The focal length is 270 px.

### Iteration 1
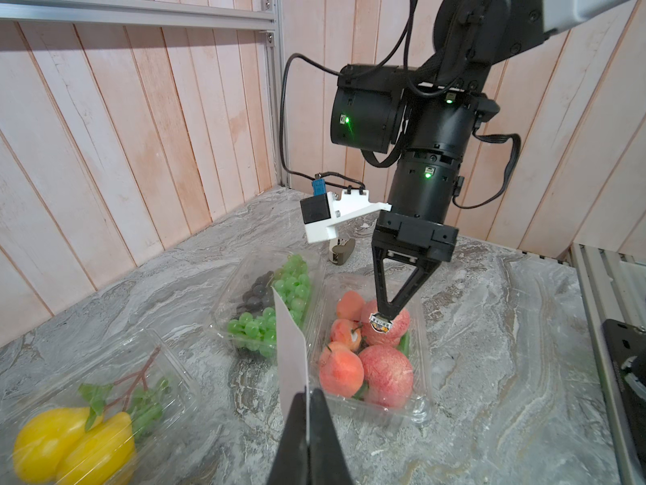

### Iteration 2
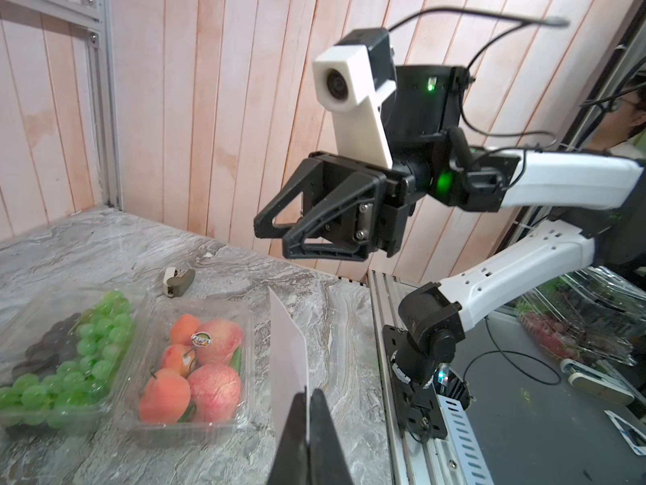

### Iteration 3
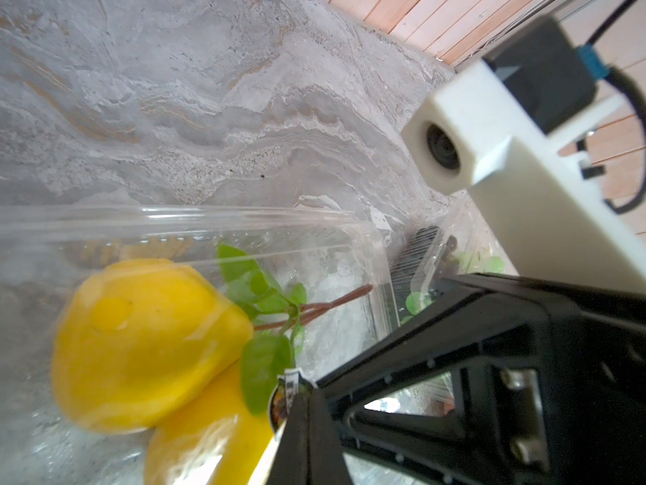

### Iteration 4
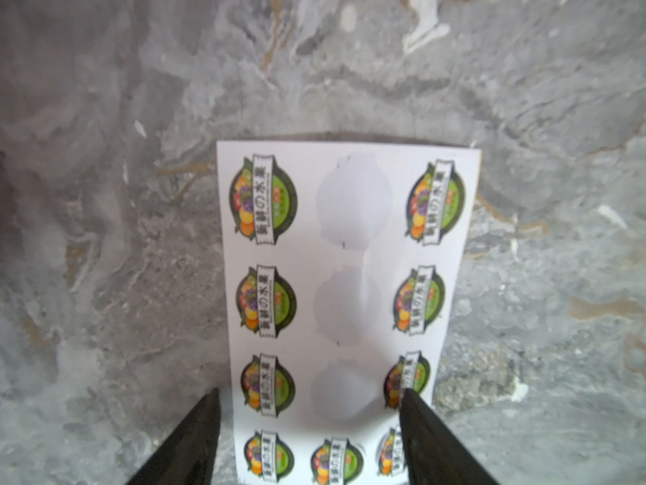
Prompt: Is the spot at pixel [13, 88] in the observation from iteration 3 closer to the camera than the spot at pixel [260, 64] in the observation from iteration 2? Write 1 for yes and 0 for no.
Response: 1

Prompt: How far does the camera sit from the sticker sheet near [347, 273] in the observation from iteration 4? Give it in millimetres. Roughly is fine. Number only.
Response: 85

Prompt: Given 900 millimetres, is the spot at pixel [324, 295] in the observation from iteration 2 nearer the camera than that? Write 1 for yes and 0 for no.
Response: 1

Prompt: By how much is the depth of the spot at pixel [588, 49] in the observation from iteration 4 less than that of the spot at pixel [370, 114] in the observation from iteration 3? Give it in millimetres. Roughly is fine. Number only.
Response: 231

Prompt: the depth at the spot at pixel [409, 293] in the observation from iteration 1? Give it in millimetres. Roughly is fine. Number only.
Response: 280

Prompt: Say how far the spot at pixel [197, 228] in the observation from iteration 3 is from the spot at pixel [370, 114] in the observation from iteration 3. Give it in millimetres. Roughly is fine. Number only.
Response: 232

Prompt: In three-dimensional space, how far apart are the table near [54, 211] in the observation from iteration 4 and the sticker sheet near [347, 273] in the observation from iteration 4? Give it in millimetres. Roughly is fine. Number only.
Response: 83

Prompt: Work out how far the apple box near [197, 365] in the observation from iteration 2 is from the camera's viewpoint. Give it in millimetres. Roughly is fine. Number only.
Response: 314

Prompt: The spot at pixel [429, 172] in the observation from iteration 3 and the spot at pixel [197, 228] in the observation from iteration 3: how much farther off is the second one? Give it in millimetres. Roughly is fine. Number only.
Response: 56

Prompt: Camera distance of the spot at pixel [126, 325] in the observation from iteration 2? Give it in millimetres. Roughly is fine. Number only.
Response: 317

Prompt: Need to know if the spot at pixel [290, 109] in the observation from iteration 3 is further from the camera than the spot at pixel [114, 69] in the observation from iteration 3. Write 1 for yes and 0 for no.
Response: 1

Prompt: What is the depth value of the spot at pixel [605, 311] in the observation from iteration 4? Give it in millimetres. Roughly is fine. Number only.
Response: 100

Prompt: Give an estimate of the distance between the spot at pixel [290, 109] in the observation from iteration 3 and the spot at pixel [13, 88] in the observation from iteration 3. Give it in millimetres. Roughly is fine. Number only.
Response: 162

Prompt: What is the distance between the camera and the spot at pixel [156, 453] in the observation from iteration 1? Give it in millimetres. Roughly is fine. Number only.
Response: 269

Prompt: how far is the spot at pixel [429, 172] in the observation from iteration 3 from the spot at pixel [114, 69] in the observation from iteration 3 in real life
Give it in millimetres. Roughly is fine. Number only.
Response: 170

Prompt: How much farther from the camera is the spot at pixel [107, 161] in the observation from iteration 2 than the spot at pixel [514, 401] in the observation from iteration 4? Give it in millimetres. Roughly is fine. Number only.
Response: 544

